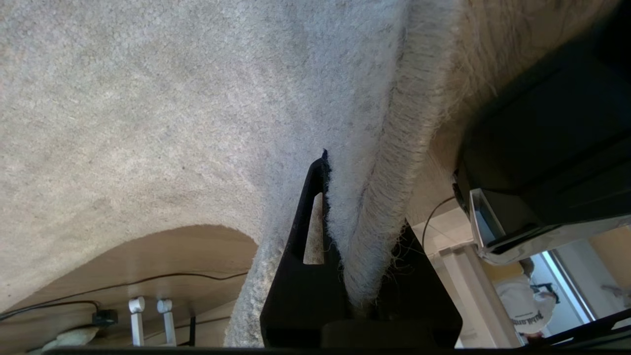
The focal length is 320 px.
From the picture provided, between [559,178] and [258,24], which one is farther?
[559,178]

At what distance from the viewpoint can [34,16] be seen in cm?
21.3

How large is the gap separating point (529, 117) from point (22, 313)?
1.099 meters

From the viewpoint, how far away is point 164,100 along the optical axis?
0.298 metres

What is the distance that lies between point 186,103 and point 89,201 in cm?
23.7

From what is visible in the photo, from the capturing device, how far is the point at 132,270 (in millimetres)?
707

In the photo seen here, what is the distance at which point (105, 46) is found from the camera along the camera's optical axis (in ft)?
0.803

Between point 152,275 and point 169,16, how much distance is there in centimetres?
70.7

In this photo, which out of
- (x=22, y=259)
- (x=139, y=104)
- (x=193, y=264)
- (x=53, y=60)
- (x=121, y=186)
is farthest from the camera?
(x=193, y=264)

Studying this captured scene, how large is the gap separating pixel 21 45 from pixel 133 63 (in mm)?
70

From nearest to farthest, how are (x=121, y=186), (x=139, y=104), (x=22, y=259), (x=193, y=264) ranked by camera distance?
(x=139, y=104) < (x=121, y=186) < (x=22, y=259) < (x=193, y=264)

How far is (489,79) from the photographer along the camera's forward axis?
453mm

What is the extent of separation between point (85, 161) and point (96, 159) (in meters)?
0.011

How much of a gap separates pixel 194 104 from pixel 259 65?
0.251 feet

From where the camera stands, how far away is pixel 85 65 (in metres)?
0.254

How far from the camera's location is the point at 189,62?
26.4cm

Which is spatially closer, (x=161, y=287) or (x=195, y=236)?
(x=195, y=236)

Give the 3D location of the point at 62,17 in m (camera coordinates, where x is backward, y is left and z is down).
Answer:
(-0.218, 0.177, -0.114)

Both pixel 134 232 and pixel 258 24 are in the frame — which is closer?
pixel 258 24

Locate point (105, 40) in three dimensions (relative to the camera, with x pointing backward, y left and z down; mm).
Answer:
(-241, 162, -108)

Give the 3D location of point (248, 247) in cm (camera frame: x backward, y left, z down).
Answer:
(-79.6, 17.1, 16.5)

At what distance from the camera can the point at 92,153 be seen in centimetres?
34.4

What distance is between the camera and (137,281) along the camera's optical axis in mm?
779
